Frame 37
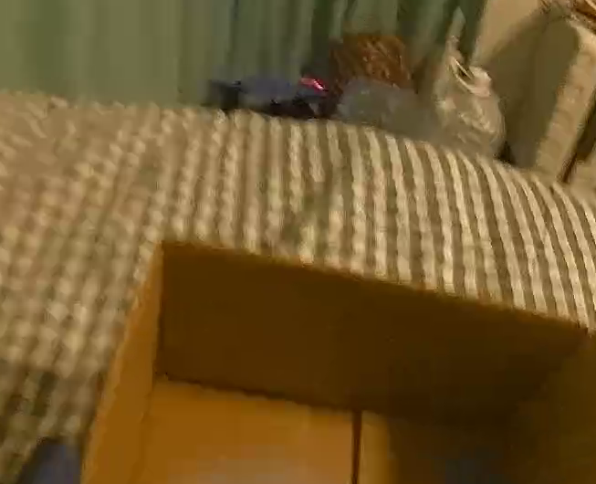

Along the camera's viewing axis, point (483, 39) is 190.4 cm out.
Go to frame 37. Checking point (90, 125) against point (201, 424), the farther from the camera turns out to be point (90, 125).
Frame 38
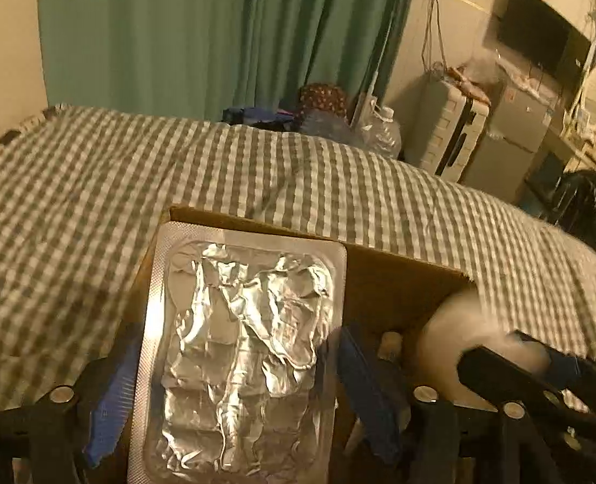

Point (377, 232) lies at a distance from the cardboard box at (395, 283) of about 15.1 cm.
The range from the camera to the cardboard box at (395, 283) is 22.4 cm.
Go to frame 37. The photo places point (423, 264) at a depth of 39.5 cm.
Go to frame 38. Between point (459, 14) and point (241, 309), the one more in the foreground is point (241, 309).
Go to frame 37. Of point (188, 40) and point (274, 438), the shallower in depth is point (274, 438).
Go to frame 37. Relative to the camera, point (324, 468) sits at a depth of 28.0 cm.
